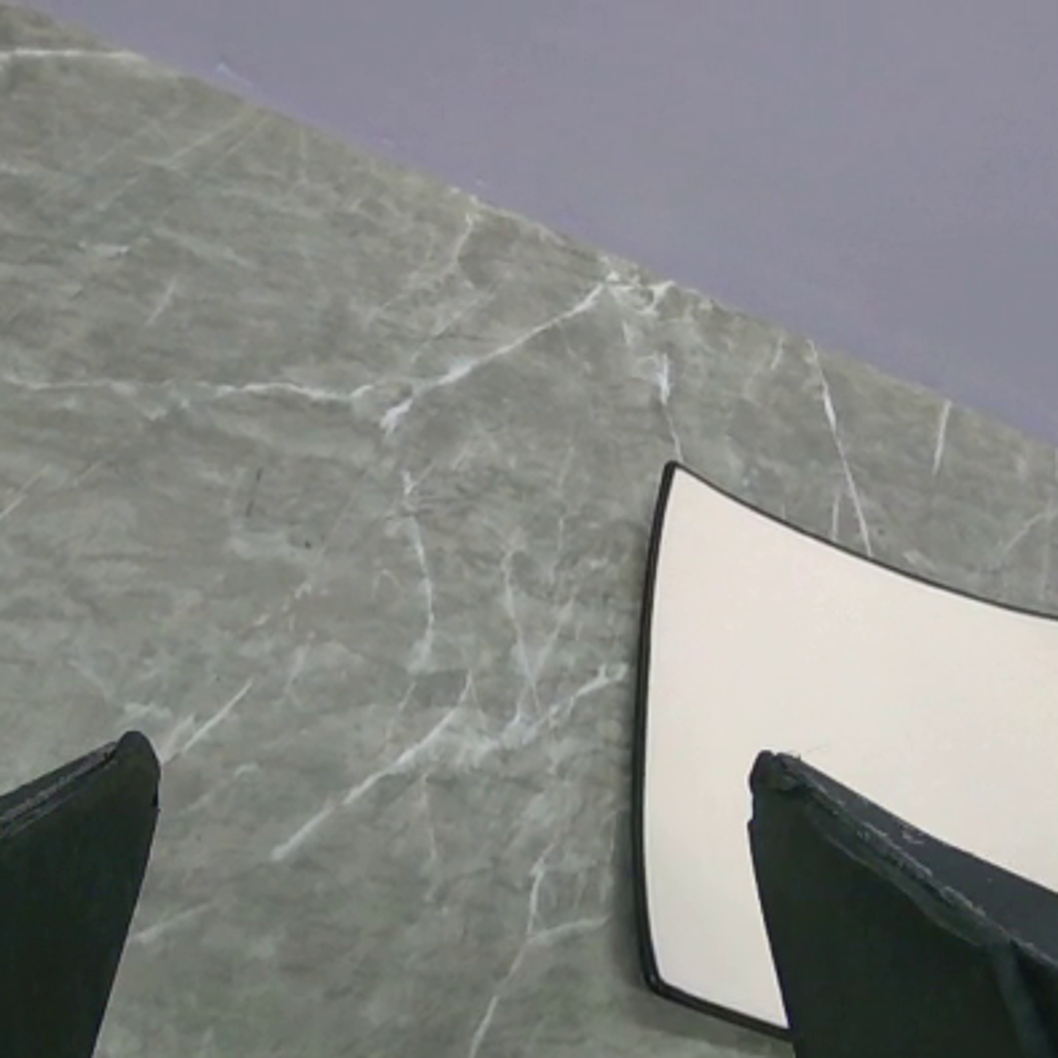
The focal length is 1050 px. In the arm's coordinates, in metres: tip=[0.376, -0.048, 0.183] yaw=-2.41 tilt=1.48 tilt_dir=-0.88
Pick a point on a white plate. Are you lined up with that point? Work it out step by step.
White plate: at (925, 695)
Spot straight below the gripper: (215, 1033)
Offset right in the picture ≈ 0.259 m
Offset up in the picture ≈ 0.157 m
Picture right, in the arm's axes = (cos(yaw), sin(yaw)) = (cos(-2.41), sin(-2.41)) = (-0.744, -0.668)
Picture up, in the arm's axes = (-sin(yaw), cos(yaw)) = (0.668, -0.744)
Move = offset right × picture right + offset up × picture up = 0.259 × (-0.744, -0.668) + 0.157 × (0.668, -0.744) = (-0.088, -0.290) m
New position = tip + move = (0.376, -0.048) + (-0.088, -0.290) = (0.288, -0.338) m
Distance to move = √((-0.088)² + (-0.290)²) = 0.303 m
Lined up (within 0.02 m)? 0.303 ≥ 0.02, so no
